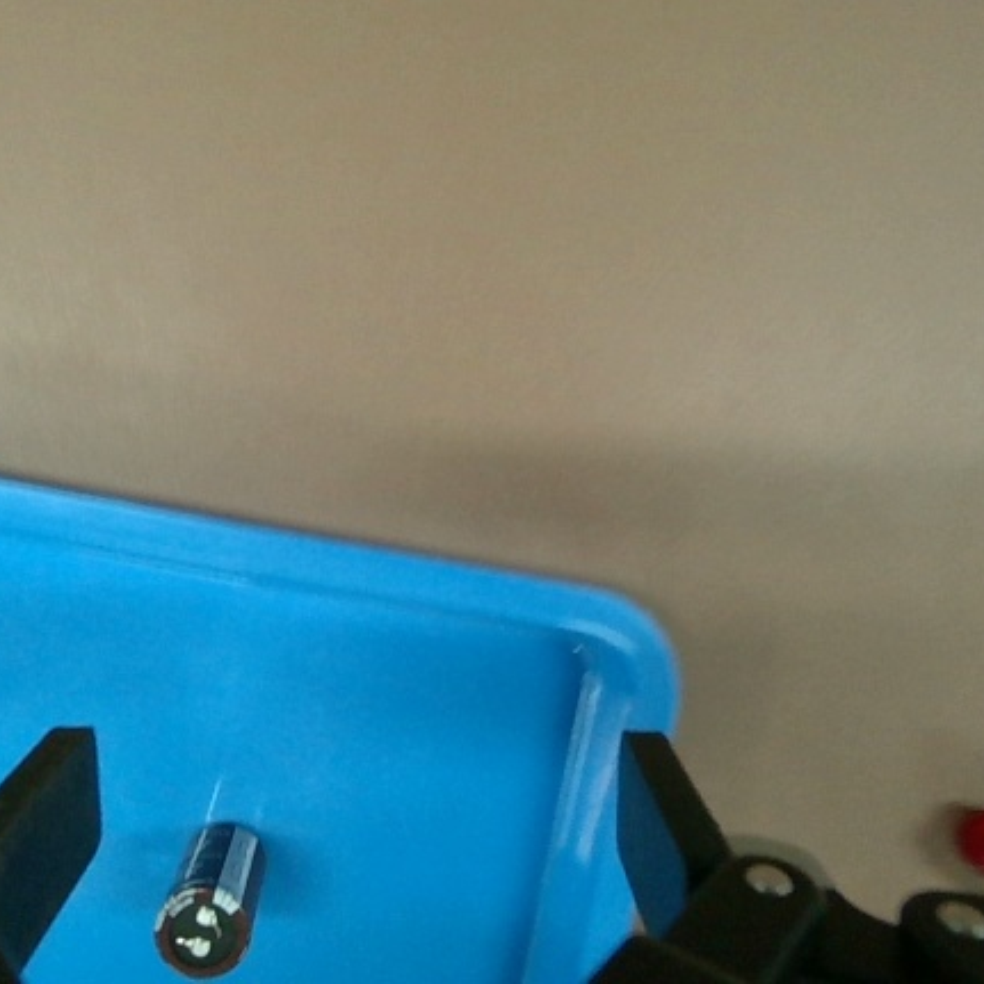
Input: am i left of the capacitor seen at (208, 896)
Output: No
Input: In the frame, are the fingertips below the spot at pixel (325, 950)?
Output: No.
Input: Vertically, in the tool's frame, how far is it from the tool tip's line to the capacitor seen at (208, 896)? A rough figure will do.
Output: The vertical component of the capacitor seen at (208, 896)'s offset from the gripper axis, in the wrist image, is 89 millimeters down.
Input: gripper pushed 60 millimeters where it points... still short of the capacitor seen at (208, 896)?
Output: Yes
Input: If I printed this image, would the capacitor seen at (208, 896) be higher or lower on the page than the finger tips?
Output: The capacitor seen at (208, 896) is lower in the image.
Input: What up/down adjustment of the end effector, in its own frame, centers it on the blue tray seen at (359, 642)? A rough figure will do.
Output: For the arm to point straight at the blue tray seen at (359, 642), its up/down shift in the gripper's own frame is 24 millimeters down.
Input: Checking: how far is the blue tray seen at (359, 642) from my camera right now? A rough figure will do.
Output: Looking through the camera, the blue tray seen at (359, 642) is about 324 millimeters away.
